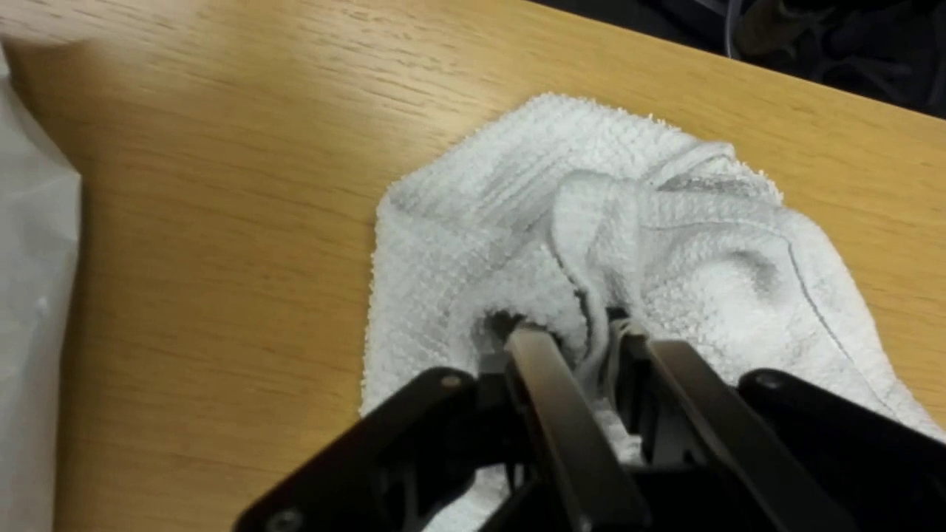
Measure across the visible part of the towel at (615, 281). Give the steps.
True span ~ 16.9 cm
Opposite edges: (377, 239), (874, 327)
Apparent span = sqrt((874 - 377)**2 + (327 - 239)**2) = 505 px
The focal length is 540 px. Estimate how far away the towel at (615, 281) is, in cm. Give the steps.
Distance from the camera = focal length * true span / apparent span = 540 * 16.9 / 505 = 18.1 cm
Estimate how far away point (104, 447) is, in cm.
17.2
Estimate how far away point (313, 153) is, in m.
0.183
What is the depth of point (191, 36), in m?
0.177
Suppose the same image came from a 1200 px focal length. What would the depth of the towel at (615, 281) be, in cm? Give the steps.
Distance from the camera = focal length * true span / apparent span = 1200 * 16.9 / 505 = 40.2 cm
